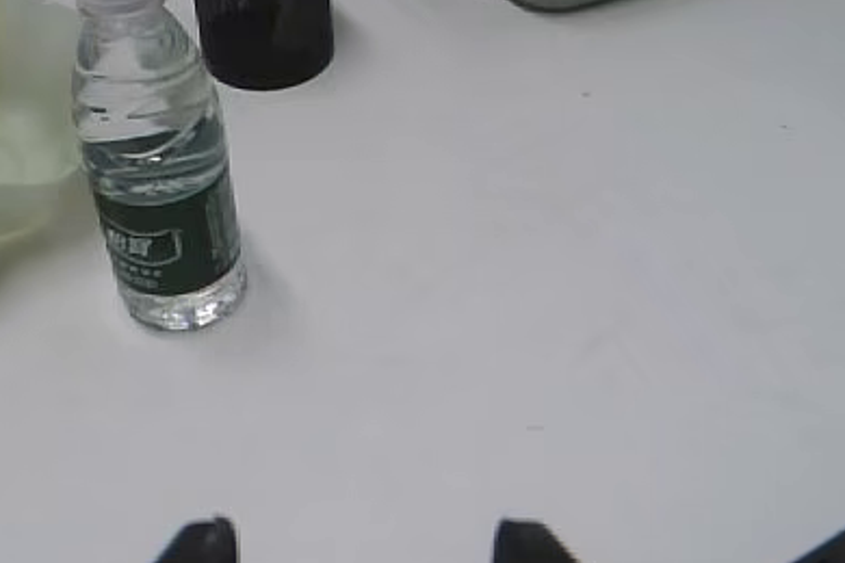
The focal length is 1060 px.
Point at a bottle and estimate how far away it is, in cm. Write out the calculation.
Position in the image: (150, 128)
Edge pixels: (81, 144), (219, 117)
Size in the image = √((219 - 81)² + (144 - 117)²) = 141 px
Actual size ≈ 5.5 cm
Distance = focal length · actual size / size in the image = 1060 · 5.5 / 141 = 41.3 cm
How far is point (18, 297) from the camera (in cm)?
50.2
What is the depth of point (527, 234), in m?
0.52
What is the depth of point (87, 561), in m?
0.41
